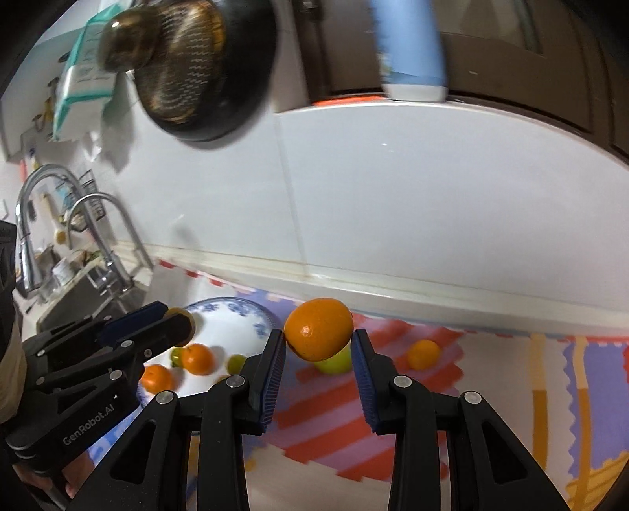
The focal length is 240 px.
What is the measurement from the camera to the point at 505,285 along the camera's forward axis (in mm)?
211

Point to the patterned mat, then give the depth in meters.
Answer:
[326, 409], 0.215 meters

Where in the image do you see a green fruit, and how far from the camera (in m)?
(336, 364), 0.228 m

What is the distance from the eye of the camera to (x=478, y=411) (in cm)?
5.7

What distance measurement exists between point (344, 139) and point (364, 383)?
19.6 centimetres

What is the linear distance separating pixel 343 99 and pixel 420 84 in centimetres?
8.7

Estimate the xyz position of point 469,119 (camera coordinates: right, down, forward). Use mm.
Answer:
(122, -122, 139)

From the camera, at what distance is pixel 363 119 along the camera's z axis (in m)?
0.176

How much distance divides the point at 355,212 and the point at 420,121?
11.2 centimetres

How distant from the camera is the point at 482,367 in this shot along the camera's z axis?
20.9 centimetres

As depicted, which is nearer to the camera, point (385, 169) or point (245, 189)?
point (385, 169)

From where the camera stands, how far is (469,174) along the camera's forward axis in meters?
0.167

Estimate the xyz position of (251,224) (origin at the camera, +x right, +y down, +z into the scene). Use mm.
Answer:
(-87, -60, 305)

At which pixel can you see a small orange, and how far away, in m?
(423, 354), 0.220 m

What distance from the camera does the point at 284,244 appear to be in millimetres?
305

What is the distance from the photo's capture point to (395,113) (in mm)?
162

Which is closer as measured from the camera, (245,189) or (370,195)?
(370,195)

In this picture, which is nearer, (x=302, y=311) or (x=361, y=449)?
(x=302, y=311)

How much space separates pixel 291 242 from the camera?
0.977 feet

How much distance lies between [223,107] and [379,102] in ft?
0.483

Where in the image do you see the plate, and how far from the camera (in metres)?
[232, 326], 0.315 metres
